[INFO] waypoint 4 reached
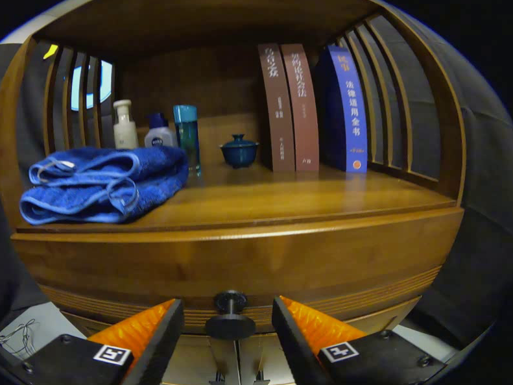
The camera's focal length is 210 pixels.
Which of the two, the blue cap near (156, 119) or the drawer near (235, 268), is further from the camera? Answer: the blue cap
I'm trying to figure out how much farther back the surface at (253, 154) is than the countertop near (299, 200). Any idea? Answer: approx. 0.198 meters
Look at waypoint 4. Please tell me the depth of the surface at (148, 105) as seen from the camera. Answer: approx. 0.427 meters
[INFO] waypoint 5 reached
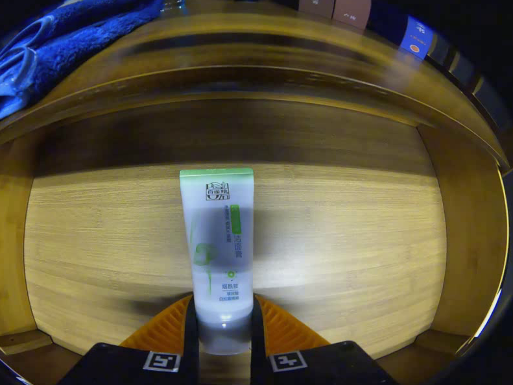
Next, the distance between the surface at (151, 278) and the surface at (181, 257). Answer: approx. 0.033 meters
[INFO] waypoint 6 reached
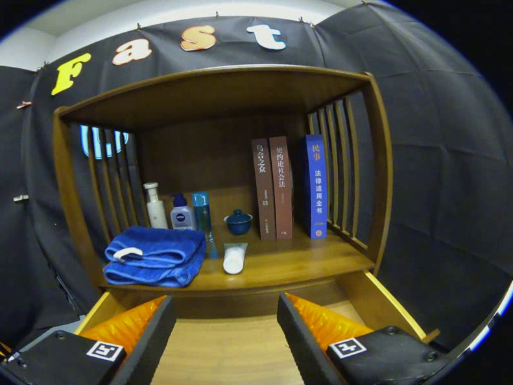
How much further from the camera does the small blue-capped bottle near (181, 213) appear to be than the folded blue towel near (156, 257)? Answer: approx. 0.196 meters
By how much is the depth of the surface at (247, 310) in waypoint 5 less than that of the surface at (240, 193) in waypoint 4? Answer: 0.116 meters
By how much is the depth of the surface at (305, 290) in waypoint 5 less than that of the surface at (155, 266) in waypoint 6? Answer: 0.147 meters
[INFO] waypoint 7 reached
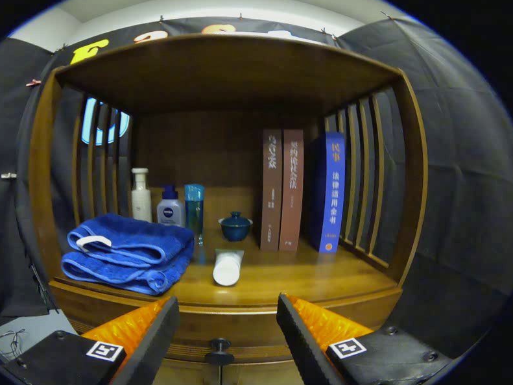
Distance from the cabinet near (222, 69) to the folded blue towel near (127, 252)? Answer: approx. 0.356 meters
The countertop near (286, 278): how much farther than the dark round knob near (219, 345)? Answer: approx. 0.100 meters
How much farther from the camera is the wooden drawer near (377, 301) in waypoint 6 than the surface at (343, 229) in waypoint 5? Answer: 0.100 meters
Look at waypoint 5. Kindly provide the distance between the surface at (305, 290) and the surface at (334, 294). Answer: approx. 0.029 meters
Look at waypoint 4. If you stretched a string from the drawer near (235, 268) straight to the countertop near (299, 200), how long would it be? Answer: approx. 0.091 meters
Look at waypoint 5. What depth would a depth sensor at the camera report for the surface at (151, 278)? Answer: approx. 0.139 meters
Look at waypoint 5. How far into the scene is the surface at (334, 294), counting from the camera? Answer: approx. 0.155 meters
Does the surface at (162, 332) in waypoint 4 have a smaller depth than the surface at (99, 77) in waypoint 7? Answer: yes
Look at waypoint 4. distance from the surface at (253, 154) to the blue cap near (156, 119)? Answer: approx. 0.199 meters
